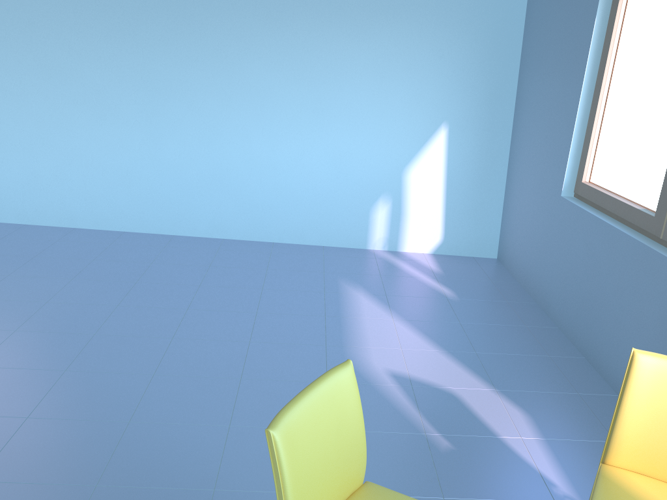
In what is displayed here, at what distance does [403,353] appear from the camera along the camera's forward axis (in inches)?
115

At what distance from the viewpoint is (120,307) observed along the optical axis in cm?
322

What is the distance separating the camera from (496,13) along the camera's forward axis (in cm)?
415

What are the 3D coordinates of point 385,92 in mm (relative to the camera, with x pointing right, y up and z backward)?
(379, 1152, -4232)

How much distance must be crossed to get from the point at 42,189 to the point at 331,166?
2.22 metres

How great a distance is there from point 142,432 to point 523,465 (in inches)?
56.6

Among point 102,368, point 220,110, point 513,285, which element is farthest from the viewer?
point 220,110

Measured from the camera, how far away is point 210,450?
6.95 feet

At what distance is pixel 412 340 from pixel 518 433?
84 cm

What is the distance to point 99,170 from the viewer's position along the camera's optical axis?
14.3 feet

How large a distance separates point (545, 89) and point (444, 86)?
0.77 m

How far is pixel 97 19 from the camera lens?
4.07 metres

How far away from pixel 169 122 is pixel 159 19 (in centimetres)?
71

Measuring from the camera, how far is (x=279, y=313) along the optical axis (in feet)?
10.8

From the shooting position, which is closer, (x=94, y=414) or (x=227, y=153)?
(x=94, y=414)

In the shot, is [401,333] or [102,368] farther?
[401,333]

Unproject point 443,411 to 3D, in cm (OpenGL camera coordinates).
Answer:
(47, -69, -246)

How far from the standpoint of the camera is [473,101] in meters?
4.27

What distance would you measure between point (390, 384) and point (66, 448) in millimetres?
1346

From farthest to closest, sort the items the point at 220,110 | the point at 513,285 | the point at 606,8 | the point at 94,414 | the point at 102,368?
1. the point at 220,110
2. the point at 513,285
3. the point at 606,8
4. the point at 102,368
5. the point at 94,414

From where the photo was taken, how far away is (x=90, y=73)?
4147mm

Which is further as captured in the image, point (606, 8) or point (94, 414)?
point (606, 8)

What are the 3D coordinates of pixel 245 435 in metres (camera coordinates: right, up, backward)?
(-0.34, -0.71, -2.22)
